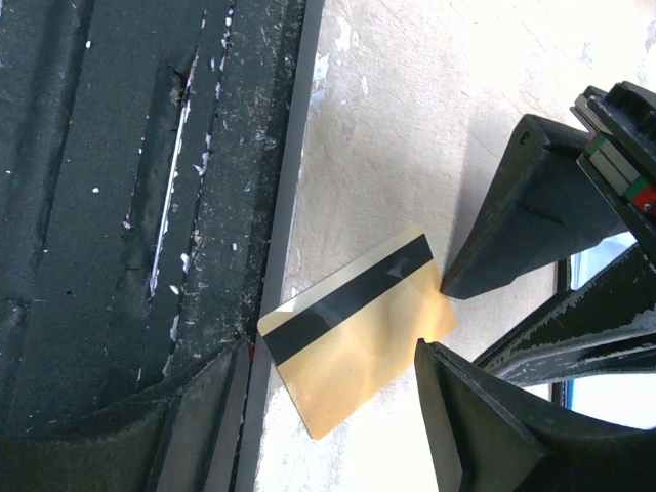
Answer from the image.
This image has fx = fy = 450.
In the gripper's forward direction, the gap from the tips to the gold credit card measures 14 mm.
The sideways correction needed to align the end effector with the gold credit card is 3 mm to the right.
